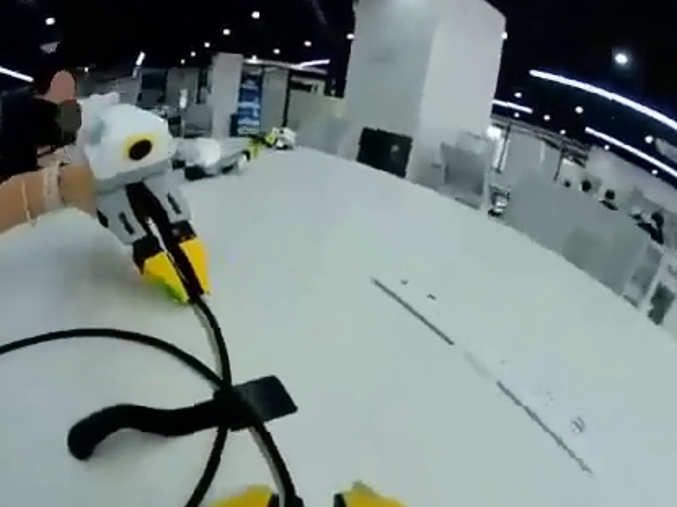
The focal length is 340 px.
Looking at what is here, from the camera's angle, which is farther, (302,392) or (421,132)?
(421,132)

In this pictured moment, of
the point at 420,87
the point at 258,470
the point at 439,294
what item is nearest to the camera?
the point at 258,470

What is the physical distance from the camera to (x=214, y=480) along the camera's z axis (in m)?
0.134

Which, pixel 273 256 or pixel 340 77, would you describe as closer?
pixel 273 256

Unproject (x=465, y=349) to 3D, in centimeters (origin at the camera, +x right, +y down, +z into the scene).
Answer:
(11.4, 8.0, 28.1)

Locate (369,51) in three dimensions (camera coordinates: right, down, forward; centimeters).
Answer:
(34.0, -197.8, 290.2)

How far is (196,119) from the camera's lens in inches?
201.66

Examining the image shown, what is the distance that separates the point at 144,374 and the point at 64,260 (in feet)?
0.784

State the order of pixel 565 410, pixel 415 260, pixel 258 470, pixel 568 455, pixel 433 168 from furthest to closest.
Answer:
pixel 433 168
pixel 415 260
pixel 565 410
pixel 568 455
pixel 258 470

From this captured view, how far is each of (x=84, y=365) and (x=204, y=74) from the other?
6639mm

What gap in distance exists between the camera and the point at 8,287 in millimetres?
241

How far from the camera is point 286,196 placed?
64.5 centimetres

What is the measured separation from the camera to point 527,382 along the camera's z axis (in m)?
0.253

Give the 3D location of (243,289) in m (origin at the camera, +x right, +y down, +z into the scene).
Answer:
(-0.087, 0.032, 0.308)

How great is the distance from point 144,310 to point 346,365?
0.173 m

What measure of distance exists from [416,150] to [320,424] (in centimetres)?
282.6

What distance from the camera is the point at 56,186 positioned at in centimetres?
26.1

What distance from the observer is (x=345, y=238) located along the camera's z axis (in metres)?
0.476

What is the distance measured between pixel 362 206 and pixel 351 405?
0.503 metres

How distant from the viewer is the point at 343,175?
0.977 metres

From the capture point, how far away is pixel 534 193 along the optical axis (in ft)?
2.972

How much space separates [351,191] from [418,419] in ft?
2.091

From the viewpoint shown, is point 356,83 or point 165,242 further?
point 356,83
